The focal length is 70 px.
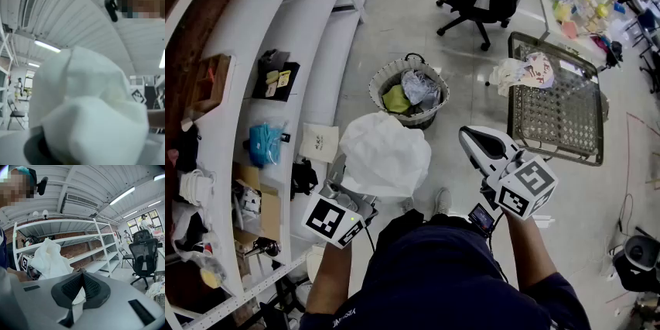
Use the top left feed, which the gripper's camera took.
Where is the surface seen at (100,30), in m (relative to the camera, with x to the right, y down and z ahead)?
(0.534, -1.440, 1.743)

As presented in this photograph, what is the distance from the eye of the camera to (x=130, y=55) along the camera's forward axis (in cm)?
257.8

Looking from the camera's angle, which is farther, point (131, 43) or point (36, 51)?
point (36, 51)

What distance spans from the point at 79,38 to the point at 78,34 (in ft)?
0.609

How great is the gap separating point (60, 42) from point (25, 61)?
3674mm

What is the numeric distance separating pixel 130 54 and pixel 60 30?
8.841 ft

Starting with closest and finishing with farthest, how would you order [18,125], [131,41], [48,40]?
[18,125]
[131,41]
[48,40]

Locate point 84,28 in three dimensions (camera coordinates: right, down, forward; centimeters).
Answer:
(9.4, -150.0, 172.4)

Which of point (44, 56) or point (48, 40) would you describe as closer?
point (48, 40)

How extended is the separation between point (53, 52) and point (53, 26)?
5.156 ft

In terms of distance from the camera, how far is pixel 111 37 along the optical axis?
75.91 inches

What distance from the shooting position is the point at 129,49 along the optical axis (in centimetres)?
222.8

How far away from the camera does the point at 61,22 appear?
1512 millimetres

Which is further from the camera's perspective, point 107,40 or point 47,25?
point 107,40

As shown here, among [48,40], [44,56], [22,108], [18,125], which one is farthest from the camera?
[44,56]

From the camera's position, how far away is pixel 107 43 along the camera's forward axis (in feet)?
7.167

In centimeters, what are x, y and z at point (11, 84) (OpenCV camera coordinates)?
(-404.4, 1.9, 292.4)

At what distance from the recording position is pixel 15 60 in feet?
9.799

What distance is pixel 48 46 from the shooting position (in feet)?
6.322

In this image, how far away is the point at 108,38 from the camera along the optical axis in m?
1.971

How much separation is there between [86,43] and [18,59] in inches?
181.81

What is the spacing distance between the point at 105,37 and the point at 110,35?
0.539ft

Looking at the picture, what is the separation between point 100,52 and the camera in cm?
274.7
